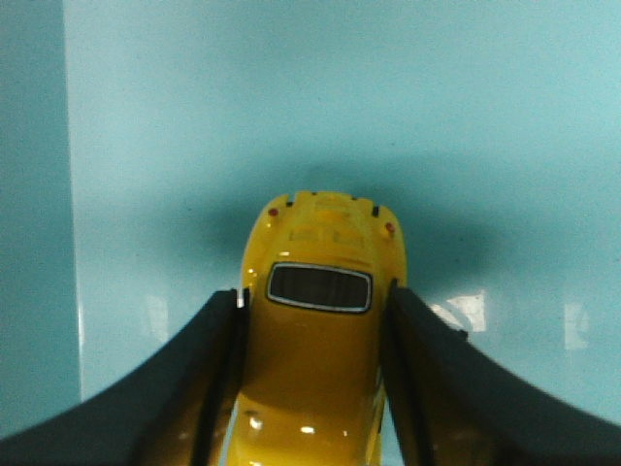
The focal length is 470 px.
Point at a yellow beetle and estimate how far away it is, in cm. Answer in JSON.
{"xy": [319, 329], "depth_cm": 11.1}
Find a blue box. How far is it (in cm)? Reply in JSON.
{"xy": [291, 107], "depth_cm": 16.9}
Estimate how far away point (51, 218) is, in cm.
16.5
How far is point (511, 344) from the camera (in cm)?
16.8
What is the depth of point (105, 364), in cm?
17.8
